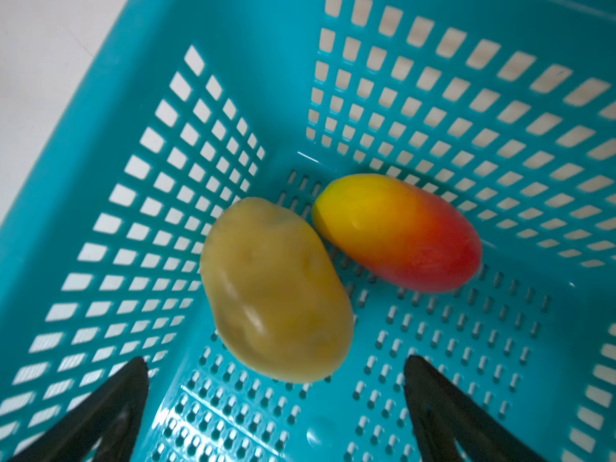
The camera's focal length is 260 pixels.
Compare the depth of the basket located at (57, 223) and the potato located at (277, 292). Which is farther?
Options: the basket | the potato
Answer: the potato
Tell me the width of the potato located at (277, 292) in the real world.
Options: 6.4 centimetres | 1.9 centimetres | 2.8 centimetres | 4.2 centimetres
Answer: 6.4 centimetres
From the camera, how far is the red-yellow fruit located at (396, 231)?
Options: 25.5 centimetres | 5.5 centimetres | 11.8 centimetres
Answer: 11.8 centimetres
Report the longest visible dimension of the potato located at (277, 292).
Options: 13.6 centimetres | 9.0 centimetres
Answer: 9.0 centimetres
